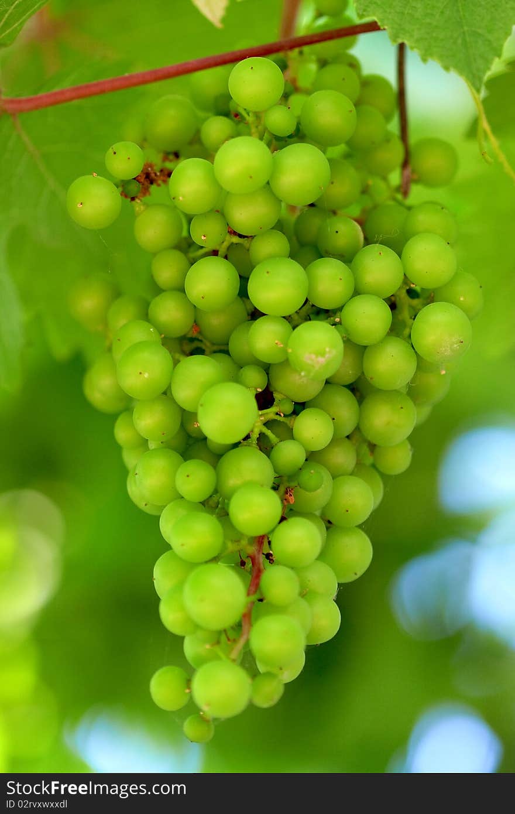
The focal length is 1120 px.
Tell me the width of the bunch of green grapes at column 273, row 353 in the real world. 8.0 cm
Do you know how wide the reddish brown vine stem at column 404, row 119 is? 0.2 cm
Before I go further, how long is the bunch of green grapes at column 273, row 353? 15.9 cm
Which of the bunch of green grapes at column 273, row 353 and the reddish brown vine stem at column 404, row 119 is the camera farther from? The reddish brown vine stem
